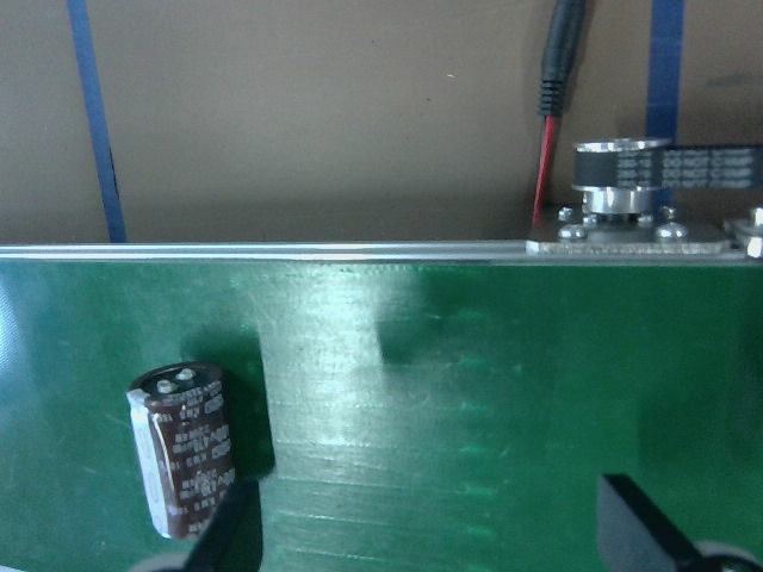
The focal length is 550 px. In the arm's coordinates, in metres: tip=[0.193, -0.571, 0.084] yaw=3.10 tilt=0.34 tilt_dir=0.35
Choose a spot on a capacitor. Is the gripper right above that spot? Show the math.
Capacitor: at (181, 428)
Going straight down, the gripper lands at: (436, 465)
Error right in the image ≈ -0.080 m
Error up in the image ≈ 0.011 m
Image right, in the arm's axes = (cos(yaw), sin(yaw)) = (cos(3.10), sin(3.10)) = (-0.999, 0.042)
Image up, in the arm's axes = (-sin(yaw), cos(yaw)) = (-0.042, -0.999)
Move = error right × image right + error up × image up = -0.080 × (-0.999, 0.042) + 0.011 × (-0.042, -0.999) = (0.079, -0.014) m
New position = tip + move = (0.193, -0.571) + (0.079, -0.014) = (0.272, -0.585) m
Distance to move = √(0.079² + (-0.014)²) = 0.080 m
Lined up (within 0.02 m)? 0.080 ≥ 0.02, so no
